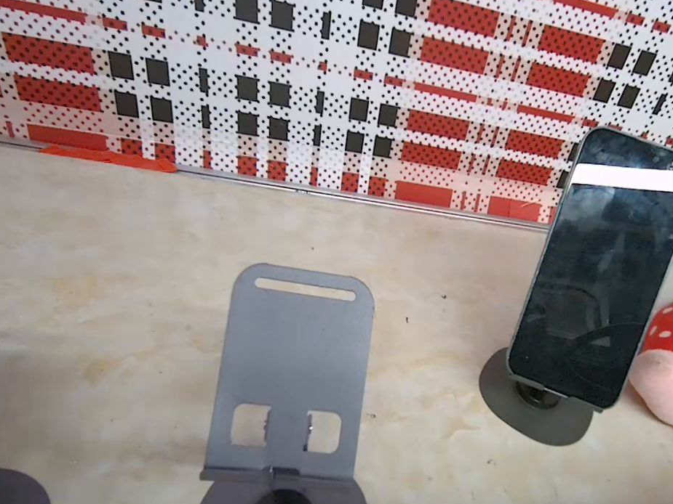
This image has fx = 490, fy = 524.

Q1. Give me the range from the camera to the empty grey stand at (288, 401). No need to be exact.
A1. 8 inches.

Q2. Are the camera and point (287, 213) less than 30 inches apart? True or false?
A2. True.

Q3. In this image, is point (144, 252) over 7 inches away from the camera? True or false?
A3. True.

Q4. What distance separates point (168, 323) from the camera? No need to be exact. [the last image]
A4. 14 inches.

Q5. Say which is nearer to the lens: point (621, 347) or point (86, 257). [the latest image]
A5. Point (621, 347).

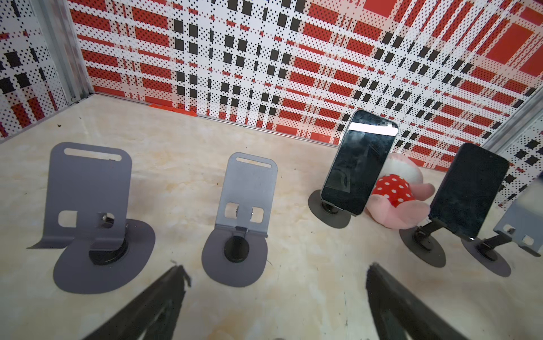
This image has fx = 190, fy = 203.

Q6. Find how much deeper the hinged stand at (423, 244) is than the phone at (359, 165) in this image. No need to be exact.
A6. 2 inches.

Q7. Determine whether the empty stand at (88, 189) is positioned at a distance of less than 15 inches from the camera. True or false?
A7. True.

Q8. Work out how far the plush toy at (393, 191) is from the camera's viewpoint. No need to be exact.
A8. 14 inches.

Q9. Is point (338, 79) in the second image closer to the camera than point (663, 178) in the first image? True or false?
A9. False.

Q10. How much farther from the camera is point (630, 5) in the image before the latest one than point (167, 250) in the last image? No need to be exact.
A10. 9 inches.

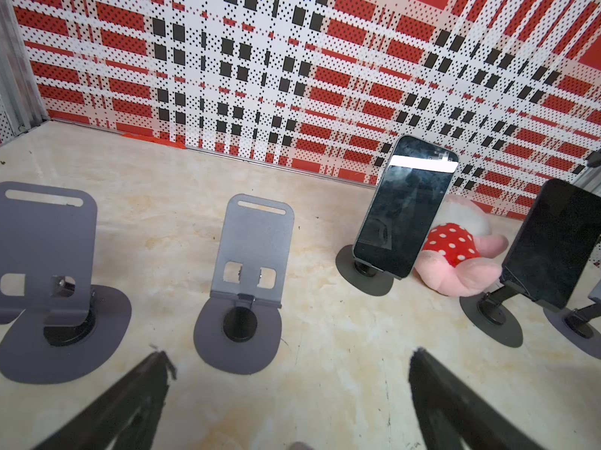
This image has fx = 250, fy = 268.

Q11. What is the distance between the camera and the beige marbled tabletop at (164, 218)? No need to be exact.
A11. 13 inches.

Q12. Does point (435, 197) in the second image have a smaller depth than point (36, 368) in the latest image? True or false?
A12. False.

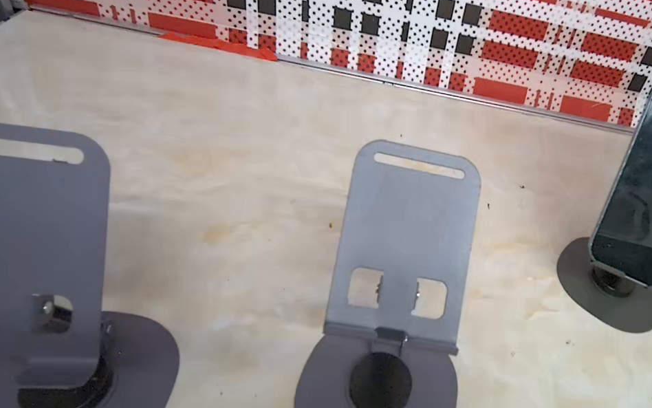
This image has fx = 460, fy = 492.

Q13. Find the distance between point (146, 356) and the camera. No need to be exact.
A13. 11 inches.

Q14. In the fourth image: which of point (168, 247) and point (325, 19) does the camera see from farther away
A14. Point (325, 19).

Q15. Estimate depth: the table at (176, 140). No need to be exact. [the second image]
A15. 15 inches.

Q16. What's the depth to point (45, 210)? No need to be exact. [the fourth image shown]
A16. 8 inches.

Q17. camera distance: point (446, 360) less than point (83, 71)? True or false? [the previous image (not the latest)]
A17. True.

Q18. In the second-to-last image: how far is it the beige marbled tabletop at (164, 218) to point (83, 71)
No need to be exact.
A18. 13 inches.

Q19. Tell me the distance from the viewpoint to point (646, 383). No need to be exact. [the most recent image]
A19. 10 inches.

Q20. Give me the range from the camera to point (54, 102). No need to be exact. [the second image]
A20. 17 inches.

